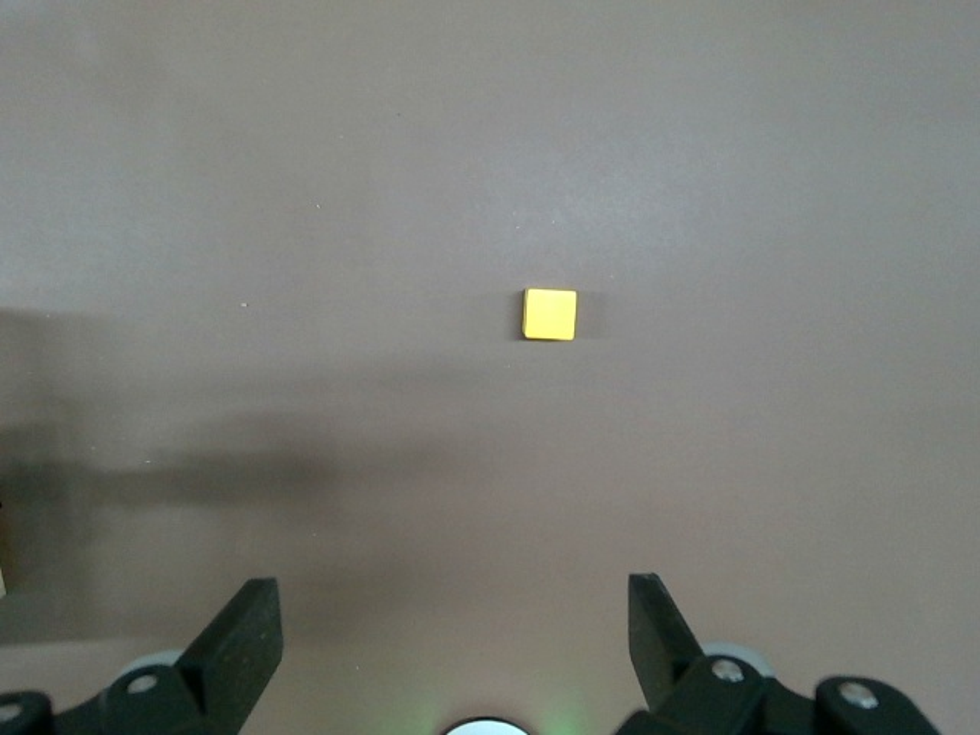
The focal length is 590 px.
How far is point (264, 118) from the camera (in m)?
0.625
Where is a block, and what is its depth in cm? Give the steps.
Location: (548, 307)
Opposite edges: (525, 313), (575, 316)
Span in pixels = √((575 - 525)² + (316 - 313)²) = 50 px
Physical span ≈ 5.2 cm
Depth = focal length × physical span / span in pixels = 590 × 5.2 / 50 = 61.4 cm
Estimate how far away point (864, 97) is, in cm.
61.7
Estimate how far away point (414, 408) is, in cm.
67.2
